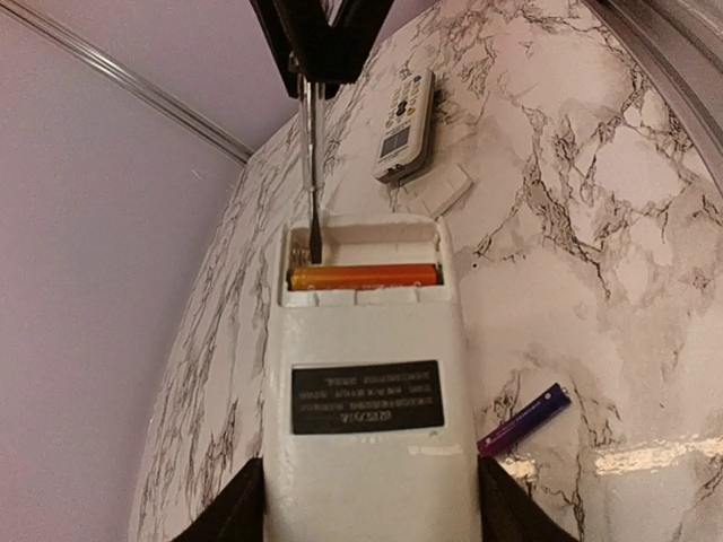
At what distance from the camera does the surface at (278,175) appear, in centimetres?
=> Around 56.2 centimetres.
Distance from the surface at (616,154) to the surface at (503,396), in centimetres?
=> Around 13.7 centimetres.
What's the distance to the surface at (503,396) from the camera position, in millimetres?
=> Around 158 millimetres.
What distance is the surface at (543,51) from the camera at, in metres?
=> Around 0.242 metres.
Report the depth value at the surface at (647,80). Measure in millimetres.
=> Around 161 millimetres.
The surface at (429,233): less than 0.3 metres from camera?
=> Yes.
